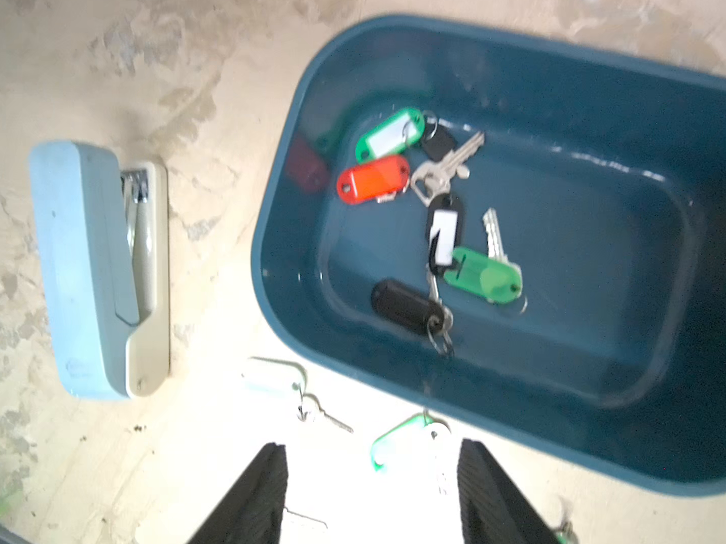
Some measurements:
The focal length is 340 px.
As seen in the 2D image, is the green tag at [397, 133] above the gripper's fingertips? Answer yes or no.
Yes.

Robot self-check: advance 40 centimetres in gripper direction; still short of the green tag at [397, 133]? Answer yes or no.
no

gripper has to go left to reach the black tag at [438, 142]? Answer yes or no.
no

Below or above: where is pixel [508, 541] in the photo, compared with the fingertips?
In the photo, pixel [508, 541] is below the fingertips.

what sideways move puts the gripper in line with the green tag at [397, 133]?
0.6 inches to the right.

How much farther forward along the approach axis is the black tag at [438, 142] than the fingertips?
6.7 inches ahead.

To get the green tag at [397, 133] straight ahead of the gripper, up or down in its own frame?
Shift up.

